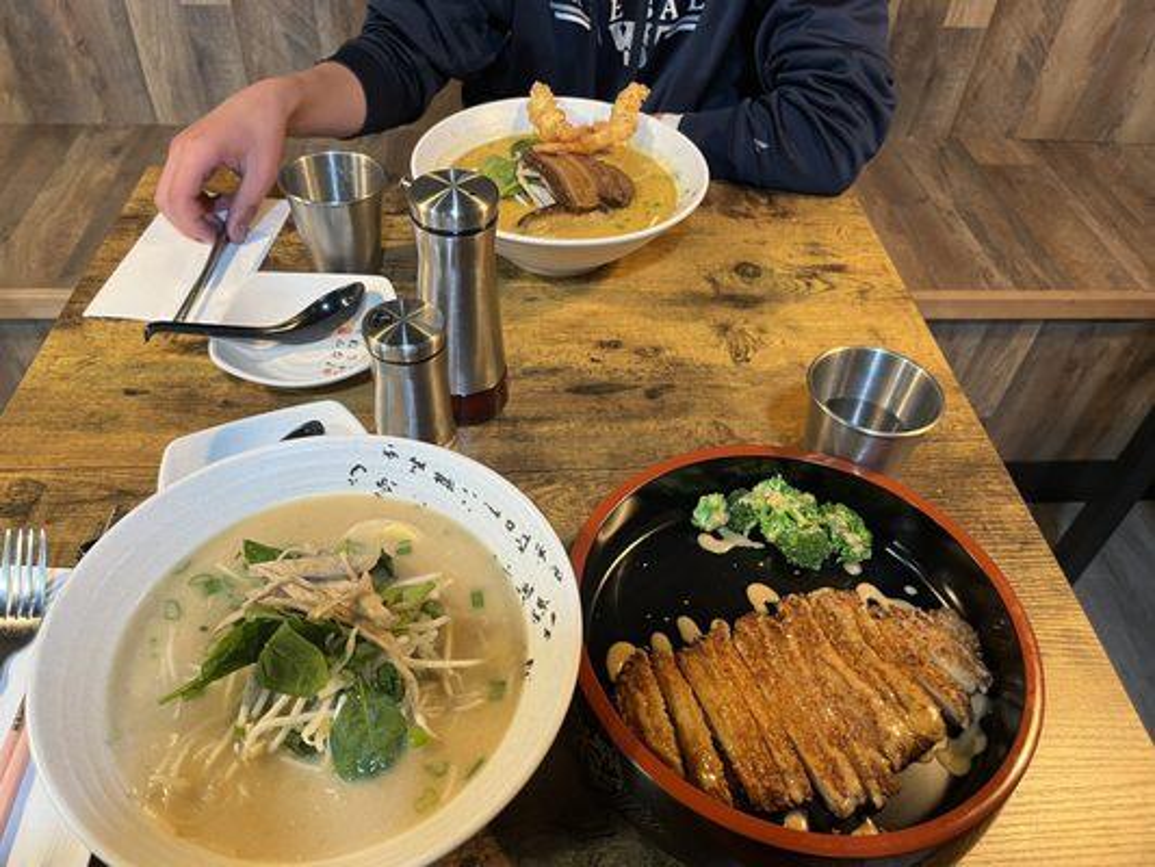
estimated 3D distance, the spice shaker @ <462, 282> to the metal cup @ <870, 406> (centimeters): 25.5
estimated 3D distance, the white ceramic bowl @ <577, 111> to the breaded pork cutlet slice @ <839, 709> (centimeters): 52.7
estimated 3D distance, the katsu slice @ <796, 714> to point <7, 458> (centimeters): 44.1
